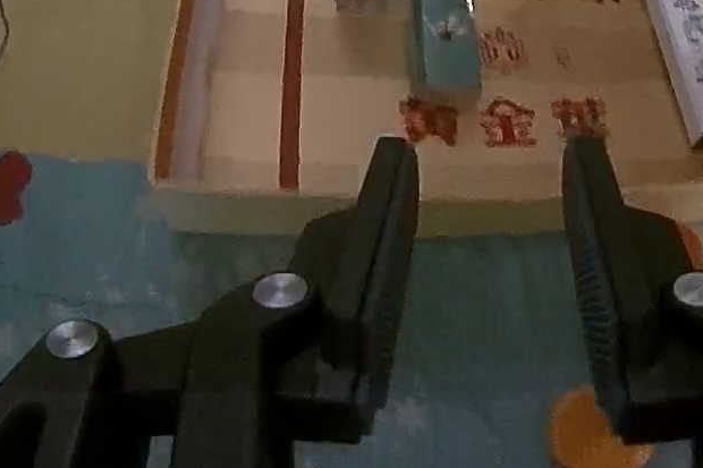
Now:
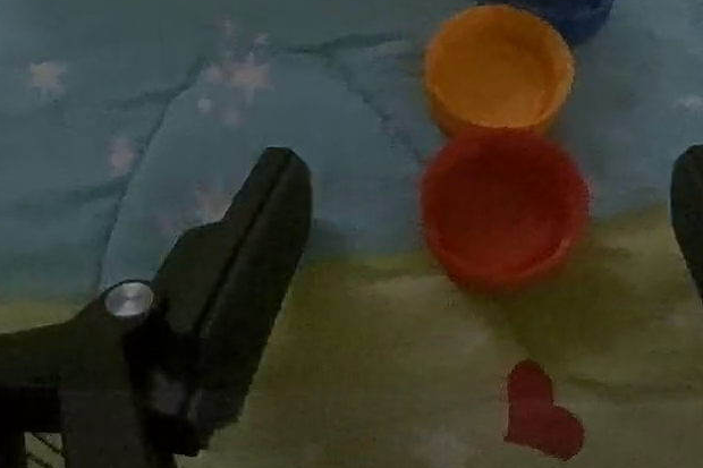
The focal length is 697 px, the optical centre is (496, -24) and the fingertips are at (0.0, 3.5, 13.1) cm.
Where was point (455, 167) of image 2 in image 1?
out of view
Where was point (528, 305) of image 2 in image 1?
out of view
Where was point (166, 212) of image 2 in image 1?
out of view
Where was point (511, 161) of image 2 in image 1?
out of view
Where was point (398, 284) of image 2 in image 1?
out of view
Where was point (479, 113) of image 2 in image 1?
[586, 467]
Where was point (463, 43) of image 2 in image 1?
[581, 411]
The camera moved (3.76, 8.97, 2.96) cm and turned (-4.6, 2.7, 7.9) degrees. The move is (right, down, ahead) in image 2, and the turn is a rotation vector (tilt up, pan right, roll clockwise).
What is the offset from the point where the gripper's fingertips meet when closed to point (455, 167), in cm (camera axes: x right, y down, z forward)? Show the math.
In image 1: out of view, so can't triangulate
Depth ≈ 12.5 cm
Right of the camera = (x − centre x) × depth ÷ focal length = (455 − 496) × 12.5 ÷ 697 = -0.7 cm
Down from the camera = (y − centre y) × depth ÷ focal length = (167 − (-24)) × 12.5 ÷ 697 = 3.4 cm
From the fingertips = (right, down, depth) − fingertips = (-0.7, 3.4, 12.5) − (0.0, 3.5, 13.1) = (-0.7, -0.1, -0.6) cm
Between the fingers? yes
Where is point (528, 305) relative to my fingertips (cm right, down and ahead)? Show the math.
In image 1: out of view, so can't triangulate
Depth ≈ 11.9 cm
Right of the camera ≈ 0.6 cm
Down from the camera ≈ 6.1 cm
From the fingertips = (right, down, depth) − fingertips = (0.6, 6.1, 11.9) − (0.0, 3.5, 13.1) = (0.6, 2.6, -1.2) cm
Between the fingers? no
